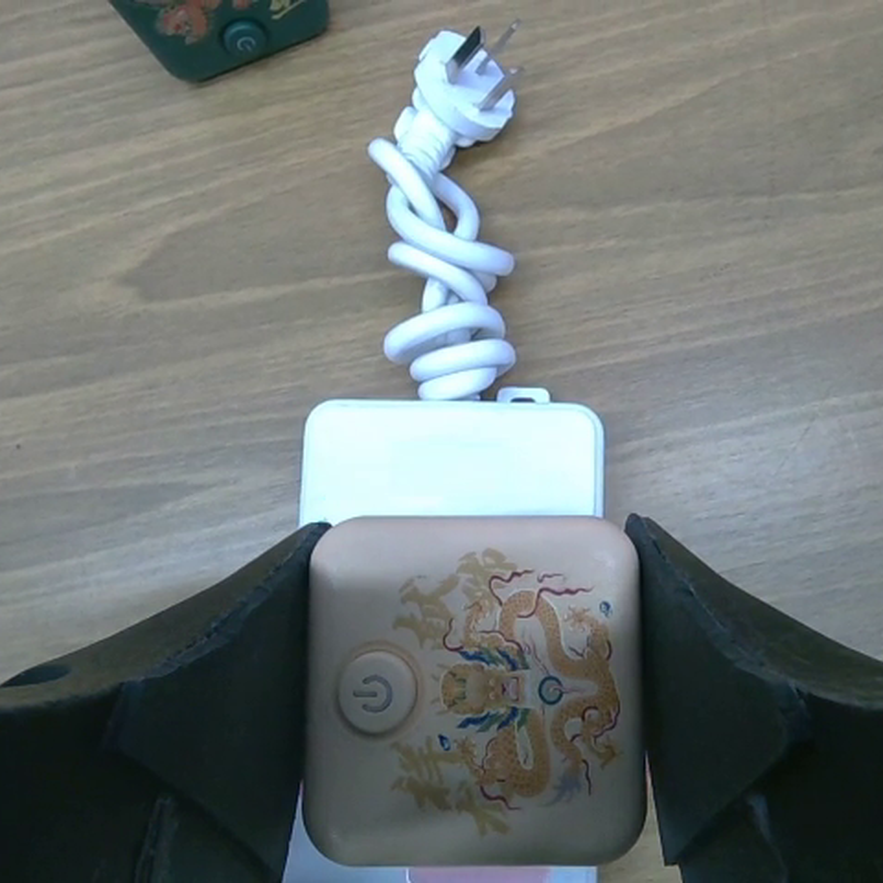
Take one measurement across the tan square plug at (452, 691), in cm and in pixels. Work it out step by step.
Actual size ≈ 5.5 cm
Endpoints: (308, 694), (641, 689)
Size in the image = √((641 - 308)² + (694 - 689)²) = 333 px
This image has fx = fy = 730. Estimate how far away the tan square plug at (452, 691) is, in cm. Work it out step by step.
Depth = focal length × actual size / size in the image = 730 × 5.5 / 333 = 12.1 cm
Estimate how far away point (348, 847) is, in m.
0.114
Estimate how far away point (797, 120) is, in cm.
21.5
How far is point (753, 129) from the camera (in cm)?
21.7
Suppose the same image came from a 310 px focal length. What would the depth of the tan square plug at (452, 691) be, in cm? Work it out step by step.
Depth = focal length × actual size / size in the image = 310 × 5.5 / 333 = 5.1 cm
